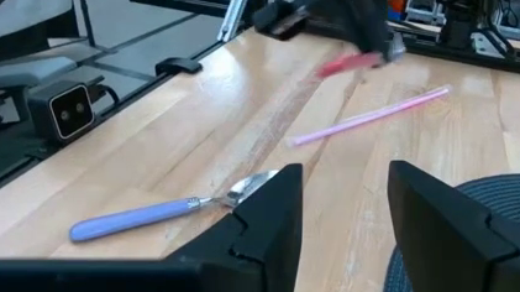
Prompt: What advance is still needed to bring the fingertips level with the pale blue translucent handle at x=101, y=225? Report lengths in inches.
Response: About 5.9 in.

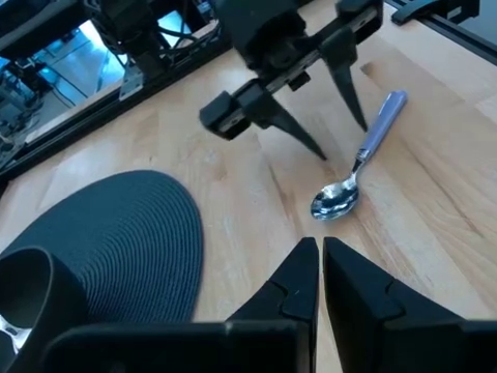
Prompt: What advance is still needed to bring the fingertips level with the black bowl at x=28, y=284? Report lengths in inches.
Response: About 6.3 in.

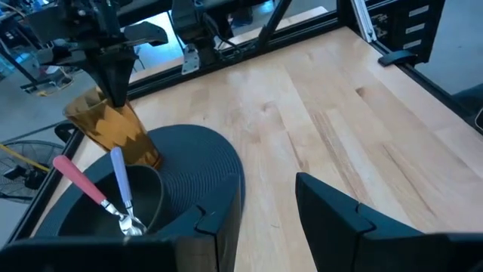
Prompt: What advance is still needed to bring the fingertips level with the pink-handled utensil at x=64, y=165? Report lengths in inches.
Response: About 8.0 in.

